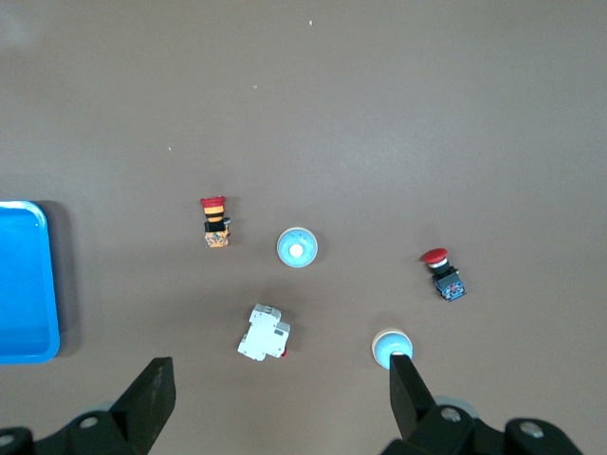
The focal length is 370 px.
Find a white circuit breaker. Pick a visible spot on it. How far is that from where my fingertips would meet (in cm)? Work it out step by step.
Where the fingertips would meet: at (281, 362), depth ≈ 16.4 cm
White circuit breaker: at (266, 336), depth ≈ 57.3 cm
Ahead = object depth - fingertip depth = 57.3 - 16.4 = 40.9 cm
Right of the fingertips ≈ -4.9 cm
Down from the fingertips ≈ 10.9 cm
Distance = √(ahead² + right² + down²) = √(40.9² + (-4.9)² + 10.9²) = 42.6 cm
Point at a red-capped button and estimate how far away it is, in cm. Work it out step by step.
Position in the image: (437, 255)
Edge pixels: (424, 260), (447, 251)
Size in the image = √((447 - 424)² + (260 - 251)²) = 25 px
Actual size ≈ 3.7 cm
Distance from the camera = focal length × actual size / size in the image = 370 × 3.7 / 25 = 54.8 cm
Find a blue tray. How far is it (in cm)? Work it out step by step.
Position in the image: (28, 307)
Edge pixels: (29, 202), (29, 362)
Size in the image = 362 - 202 = 160 px
Actual size ≈ 26.0 cm
Distance from the camera = focal length × actual size / size in the image = 370 × 26.0 / 160 = 60.1 cm
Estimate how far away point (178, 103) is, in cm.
57.4
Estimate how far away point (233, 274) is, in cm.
60.0
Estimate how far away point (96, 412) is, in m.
0.110
